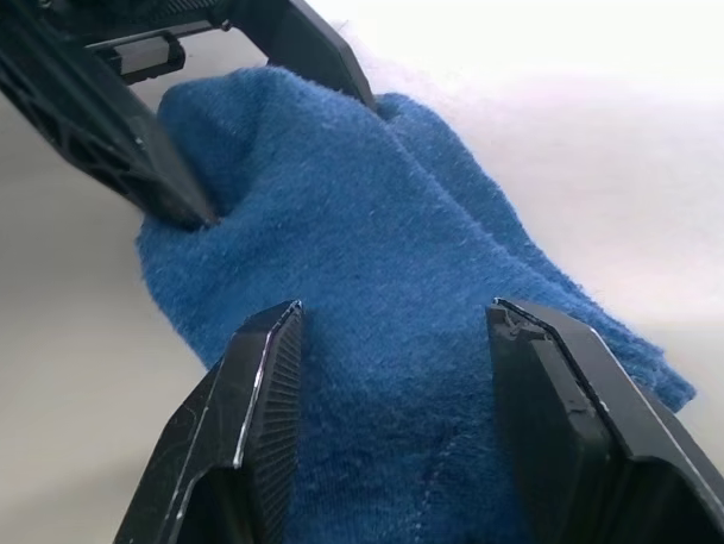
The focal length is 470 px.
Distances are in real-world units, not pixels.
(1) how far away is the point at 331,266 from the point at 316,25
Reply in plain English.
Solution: That's roughly 8.9 cm.
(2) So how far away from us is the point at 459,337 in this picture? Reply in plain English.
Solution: Somewhere near 10.2 cm.
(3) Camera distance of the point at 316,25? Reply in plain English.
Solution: Close to 15.1 cm.
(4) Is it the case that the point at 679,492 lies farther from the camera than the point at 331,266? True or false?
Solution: False
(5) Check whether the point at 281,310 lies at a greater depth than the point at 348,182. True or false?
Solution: False
